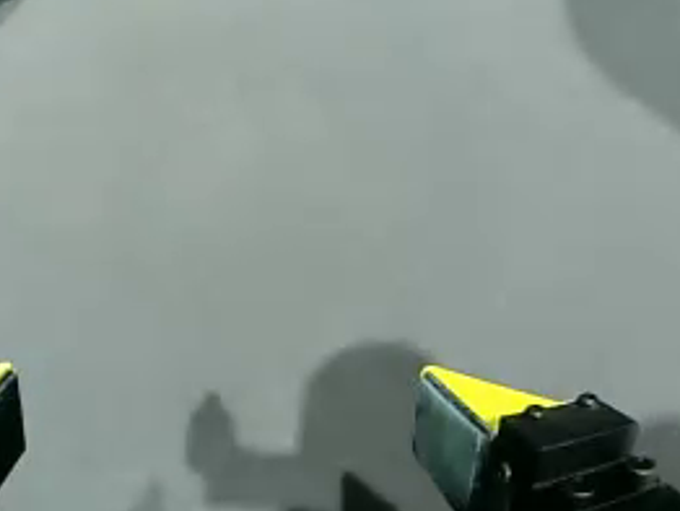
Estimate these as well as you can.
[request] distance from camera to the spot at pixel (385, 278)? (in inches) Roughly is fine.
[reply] 11 in
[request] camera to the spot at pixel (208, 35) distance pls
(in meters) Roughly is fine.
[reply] 0.33 m
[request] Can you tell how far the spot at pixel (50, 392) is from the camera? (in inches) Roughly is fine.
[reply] 10 in
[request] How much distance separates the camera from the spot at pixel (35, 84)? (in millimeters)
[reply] 314 mm
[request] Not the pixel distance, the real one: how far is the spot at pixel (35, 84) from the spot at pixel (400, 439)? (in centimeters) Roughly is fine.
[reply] 31 cm
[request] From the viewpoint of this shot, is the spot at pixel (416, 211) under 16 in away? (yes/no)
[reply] Yes
